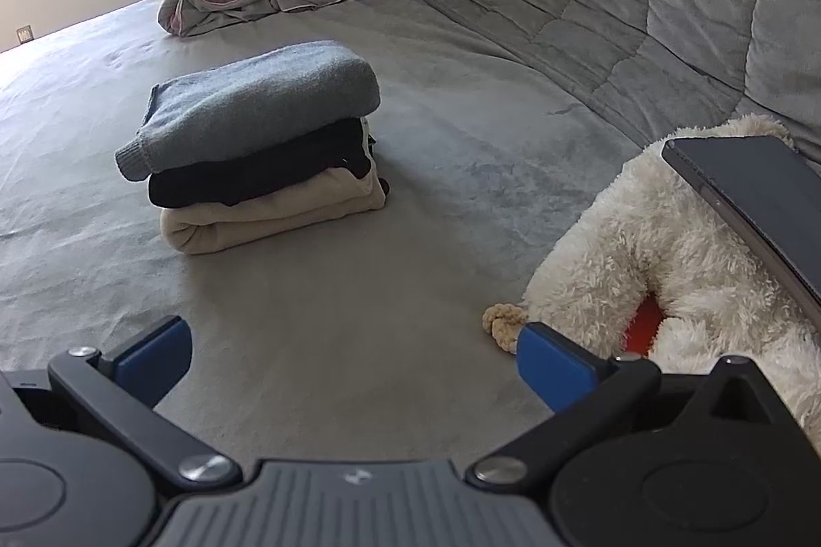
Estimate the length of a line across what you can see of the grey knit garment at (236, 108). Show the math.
Real span: about 18.2 cm
Opposite edges: (136, 137), (372, 71)
Span in pixels = sqrt((372 - 136)^2 + (137 - 71)^2) = 245 px
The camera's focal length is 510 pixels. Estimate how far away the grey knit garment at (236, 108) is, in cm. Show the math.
Distance = focal length * real span / span in pixels = 510 * 18.2 / 245 = 37.9 cm
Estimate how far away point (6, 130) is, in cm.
72.2
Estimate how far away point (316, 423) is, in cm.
27.9
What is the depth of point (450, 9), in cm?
75.1
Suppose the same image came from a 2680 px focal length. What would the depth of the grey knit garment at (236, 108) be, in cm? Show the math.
Distance = focal length * real span / span in pixels = 2680 * 18.2 / 245 = 199.1 cm
